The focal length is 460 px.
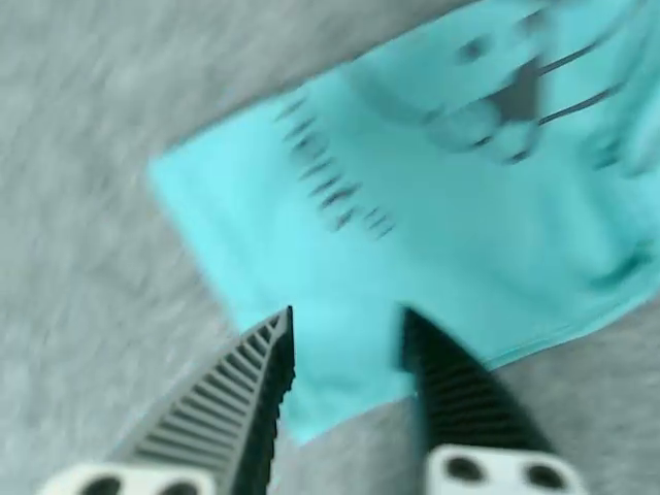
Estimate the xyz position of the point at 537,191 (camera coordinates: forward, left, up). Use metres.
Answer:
(0.190, -0.086, 0.023)

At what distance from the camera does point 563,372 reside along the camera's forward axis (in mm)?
202

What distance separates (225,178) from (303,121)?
42mm

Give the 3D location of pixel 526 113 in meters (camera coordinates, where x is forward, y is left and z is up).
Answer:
(0.187, -0.080, 0.054)

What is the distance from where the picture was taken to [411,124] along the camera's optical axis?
7.55 inches

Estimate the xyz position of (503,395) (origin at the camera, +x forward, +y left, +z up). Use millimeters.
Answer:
(93, -35, -29)

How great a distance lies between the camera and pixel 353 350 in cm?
20.5

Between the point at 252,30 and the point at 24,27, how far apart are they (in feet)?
0.332

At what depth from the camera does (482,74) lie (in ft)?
0.612

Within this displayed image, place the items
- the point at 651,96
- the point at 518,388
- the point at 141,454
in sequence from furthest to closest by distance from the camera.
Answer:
the point at 518,388 > the point at 651,96 > the point at 141,454

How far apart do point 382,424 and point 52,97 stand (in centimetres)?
20.6

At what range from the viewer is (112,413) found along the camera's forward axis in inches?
8.68

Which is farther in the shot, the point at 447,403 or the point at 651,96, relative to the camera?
the point at 651,96

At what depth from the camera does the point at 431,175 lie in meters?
0.194

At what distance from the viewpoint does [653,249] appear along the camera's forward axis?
18.5 centimetres

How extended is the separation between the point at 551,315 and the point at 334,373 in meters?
0.096

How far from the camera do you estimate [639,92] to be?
181 mm

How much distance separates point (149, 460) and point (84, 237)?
16.0cm

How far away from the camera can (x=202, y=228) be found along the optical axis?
0.206 meters

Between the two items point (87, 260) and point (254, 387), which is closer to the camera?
point (254, 387)

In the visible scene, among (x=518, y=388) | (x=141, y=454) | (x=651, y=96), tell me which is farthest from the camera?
(x=518, y=388)

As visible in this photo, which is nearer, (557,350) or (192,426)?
(192,426)

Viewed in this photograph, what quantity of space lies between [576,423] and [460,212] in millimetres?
107
